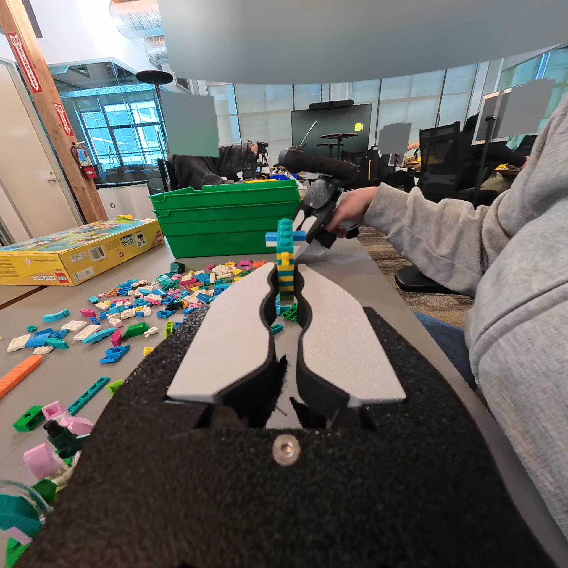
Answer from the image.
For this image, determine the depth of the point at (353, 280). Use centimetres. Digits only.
36.4
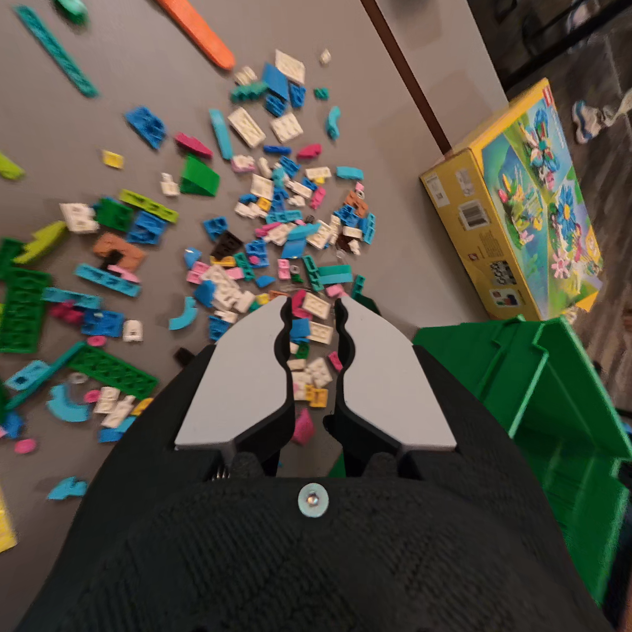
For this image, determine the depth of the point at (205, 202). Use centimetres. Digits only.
20.2
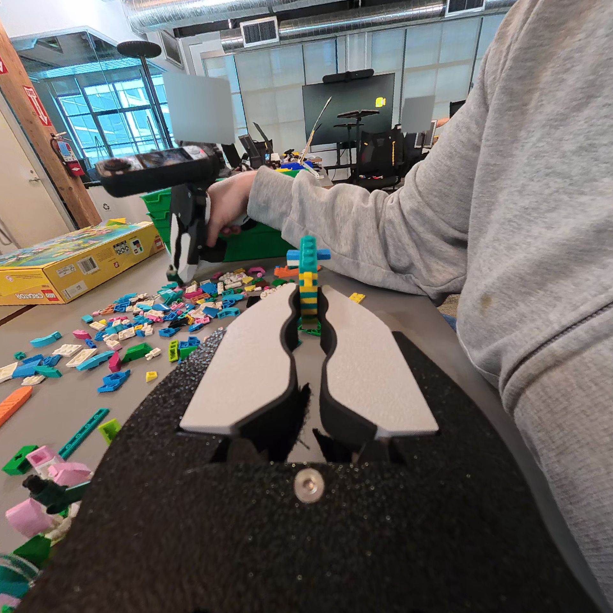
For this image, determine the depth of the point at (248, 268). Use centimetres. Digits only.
45.0
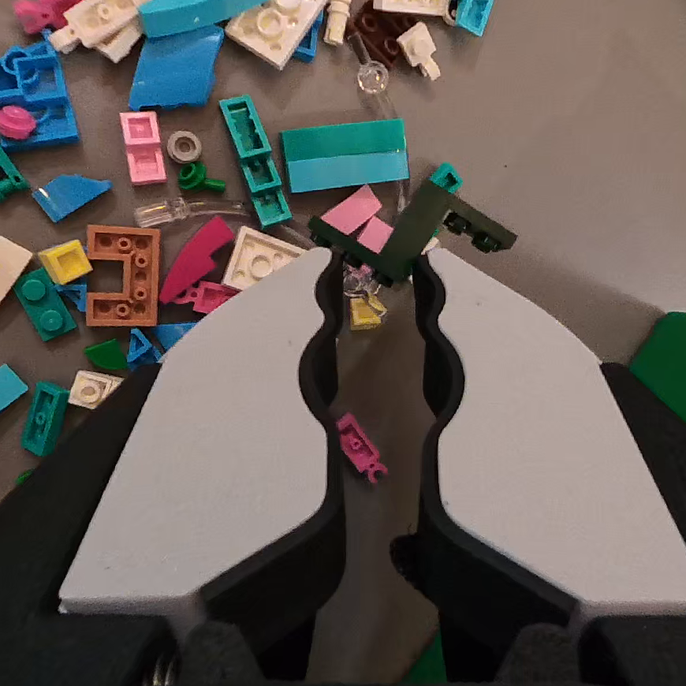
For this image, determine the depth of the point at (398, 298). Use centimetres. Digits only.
18.4
